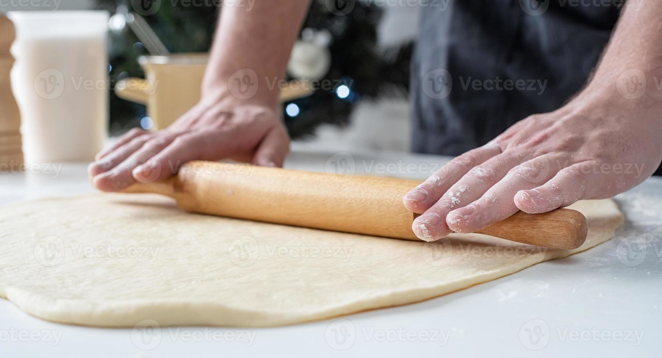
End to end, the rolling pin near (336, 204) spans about 35.7 centimetres.
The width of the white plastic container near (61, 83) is 10.1 centimetres.
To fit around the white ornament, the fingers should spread 6.0 centimetres.
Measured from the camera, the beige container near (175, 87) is 97.3 centimetres away.
